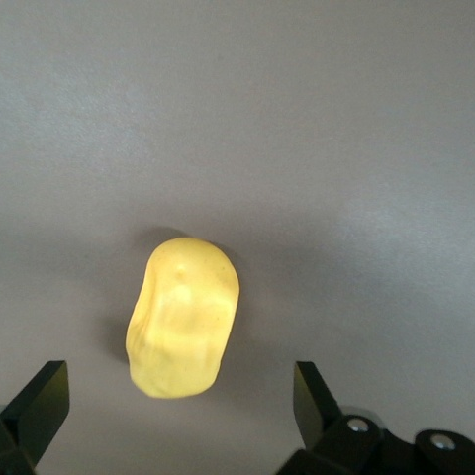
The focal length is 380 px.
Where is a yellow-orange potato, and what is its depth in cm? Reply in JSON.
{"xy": [182, 317], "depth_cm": 17.5}
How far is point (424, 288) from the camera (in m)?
0.234
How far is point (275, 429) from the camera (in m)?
0.246
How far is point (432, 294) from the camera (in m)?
0.234
